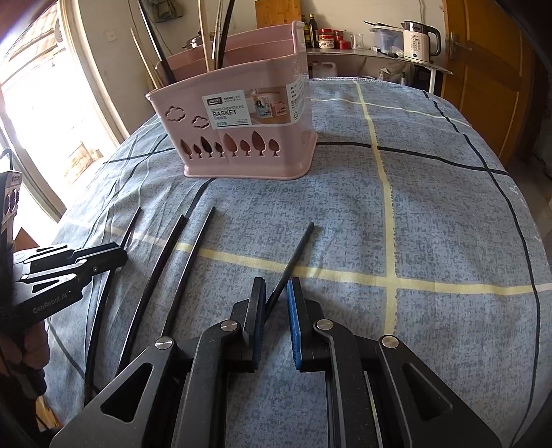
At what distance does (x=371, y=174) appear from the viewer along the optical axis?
176mm

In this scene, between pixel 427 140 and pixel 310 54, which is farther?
pixel 310 54

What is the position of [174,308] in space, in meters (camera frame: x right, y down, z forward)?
(-0.071, 0.054, 0.131)

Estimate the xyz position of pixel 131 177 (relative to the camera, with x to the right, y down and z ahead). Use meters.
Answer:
(-0.215, -0.082, 0.260)

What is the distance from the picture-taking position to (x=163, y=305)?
0.441ft

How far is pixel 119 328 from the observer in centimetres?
12.6

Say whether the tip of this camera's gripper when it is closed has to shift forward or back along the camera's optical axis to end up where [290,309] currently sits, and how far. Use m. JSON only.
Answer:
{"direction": "back", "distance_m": 0.031}

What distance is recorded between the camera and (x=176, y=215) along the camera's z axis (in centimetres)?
18.9

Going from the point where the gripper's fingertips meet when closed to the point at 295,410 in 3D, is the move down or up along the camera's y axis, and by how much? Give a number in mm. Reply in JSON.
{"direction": "down", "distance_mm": 60}

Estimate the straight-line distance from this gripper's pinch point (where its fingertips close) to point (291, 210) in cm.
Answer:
6.6

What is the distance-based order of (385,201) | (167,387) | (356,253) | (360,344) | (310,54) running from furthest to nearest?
(310,54) → (385,201) → (356,253) → (360,344) → (167,387)

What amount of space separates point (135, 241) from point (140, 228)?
0.016 metres

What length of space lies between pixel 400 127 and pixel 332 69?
1.216m

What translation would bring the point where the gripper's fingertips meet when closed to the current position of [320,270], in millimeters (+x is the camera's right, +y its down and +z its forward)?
(28, -12, 2)

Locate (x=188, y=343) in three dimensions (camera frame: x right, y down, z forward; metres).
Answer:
(-0.034, 0.044, 0.070)

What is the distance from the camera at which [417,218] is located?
0.450ft

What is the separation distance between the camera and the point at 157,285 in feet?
0.478

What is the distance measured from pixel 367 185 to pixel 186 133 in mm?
178

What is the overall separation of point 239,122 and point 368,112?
21.7 cm

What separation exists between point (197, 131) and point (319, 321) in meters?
0.187

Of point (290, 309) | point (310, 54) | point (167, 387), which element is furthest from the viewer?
point (310, 54)

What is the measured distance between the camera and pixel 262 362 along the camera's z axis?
10.4 cm

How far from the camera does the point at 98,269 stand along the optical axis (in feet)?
0.441

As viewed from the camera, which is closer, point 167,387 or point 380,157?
point 167,387

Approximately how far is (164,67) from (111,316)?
25.3cm

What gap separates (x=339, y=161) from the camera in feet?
0.635

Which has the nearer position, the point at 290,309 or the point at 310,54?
the point at 290,309
